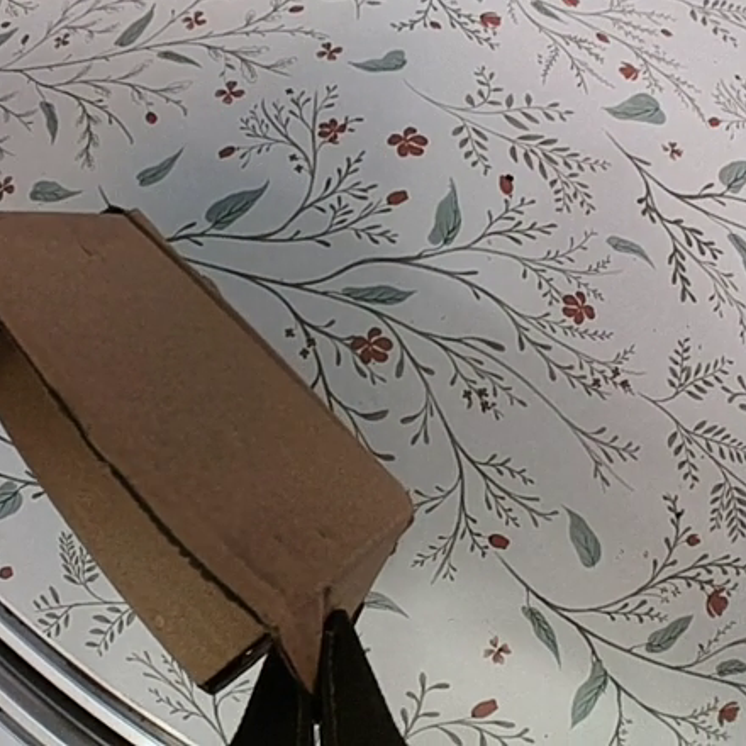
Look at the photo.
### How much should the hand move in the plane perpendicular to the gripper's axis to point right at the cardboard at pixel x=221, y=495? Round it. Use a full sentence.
Getting the TCP in line with the cardboard at pixel x=221, y=495 takes 2 centimeters to the left and 2 centimeters up.

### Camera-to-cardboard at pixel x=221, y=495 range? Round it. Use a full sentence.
In camera coordinates, the cardboard at pixel x=221, y=495 has a depth of 10 centimeters.

